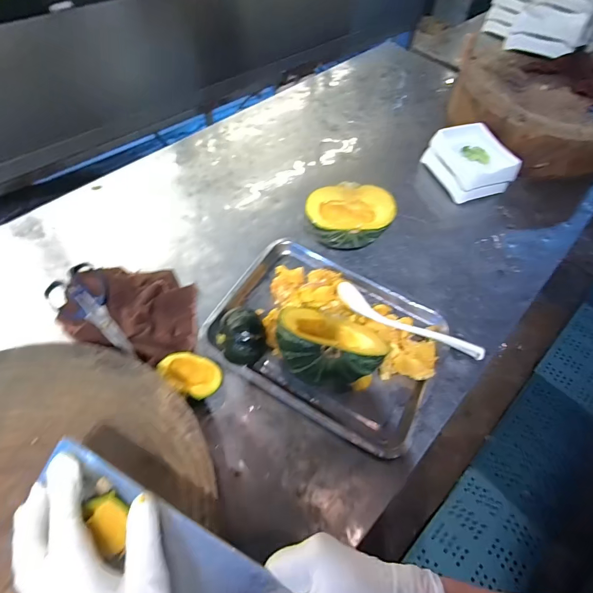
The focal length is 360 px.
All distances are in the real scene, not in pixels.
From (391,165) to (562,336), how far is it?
1035 mm

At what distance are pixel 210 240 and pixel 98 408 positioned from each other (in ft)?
1.217

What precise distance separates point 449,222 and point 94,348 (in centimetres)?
69.2

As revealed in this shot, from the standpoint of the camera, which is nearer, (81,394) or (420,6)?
(81,394)

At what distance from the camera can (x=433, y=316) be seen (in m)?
0.585

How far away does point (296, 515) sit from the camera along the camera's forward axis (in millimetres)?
449

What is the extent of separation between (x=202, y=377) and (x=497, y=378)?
1134mm

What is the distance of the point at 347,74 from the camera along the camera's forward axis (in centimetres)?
100.5

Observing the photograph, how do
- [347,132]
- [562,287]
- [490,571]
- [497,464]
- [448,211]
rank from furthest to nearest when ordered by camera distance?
1. [562,287]
2. [497,464]
3. [490,571]
4. [347,132]
5. [448,211]

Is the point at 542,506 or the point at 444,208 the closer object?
the point at 444,208

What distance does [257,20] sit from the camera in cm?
176.2

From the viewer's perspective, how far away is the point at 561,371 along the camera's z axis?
1.272m

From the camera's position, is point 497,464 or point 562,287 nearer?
point 497,464

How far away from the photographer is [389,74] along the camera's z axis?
40.11 inches

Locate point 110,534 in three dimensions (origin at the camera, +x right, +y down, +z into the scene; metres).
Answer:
(-0.145, 0.186, 0.279)

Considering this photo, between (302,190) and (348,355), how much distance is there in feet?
1.390

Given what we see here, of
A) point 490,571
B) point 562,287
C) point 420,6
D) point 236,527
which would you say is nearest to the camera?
point 236,527

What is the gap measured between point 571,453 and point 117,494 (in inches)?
51.63

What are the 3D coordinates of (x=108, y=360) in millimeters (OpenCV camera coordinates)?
(-223, 77, 425)

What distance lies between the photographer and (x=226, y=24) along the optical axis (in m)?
1.751

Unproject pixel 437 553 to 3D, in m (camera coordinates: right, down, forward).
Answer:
(0.411, 0.750, 1.043)

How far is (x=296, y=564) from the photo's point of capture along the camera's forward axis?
0.895ft

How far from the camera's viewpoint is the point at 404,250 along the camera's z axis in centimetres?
69.8
